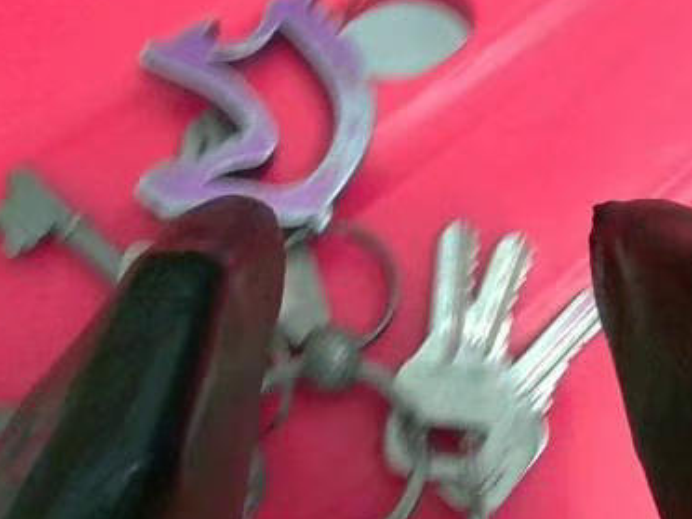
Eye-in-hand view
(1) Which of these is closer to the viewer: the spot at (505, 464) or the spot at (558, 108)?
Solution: the spot at (505, 464)
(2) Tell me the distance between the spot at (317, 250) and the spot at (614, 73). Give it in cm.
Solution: 7.4 centimetres
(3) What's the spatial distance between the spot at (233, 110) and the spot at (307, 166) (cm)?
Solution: 1.8 centimetres
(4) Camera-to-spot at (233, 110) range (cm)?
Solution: 14.3 centimetres
